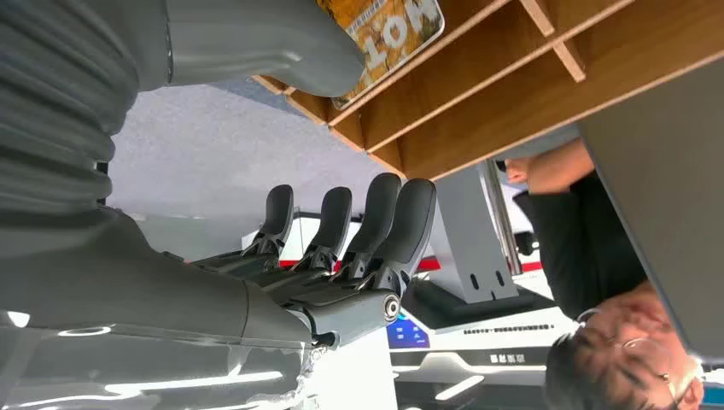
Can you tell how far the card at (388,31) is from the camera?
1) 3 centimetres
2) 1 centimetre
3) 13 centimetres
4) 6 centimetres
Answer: 3
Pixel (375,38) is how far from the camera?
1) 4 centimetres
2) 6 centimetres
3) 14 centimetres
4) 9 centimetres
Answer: 3
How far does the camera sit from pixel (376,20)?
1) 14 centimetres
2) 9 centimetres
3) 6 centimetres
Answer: 1
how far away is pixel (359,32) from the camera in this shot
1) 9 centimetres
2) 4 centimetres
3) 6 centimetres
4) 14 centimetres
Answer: 4
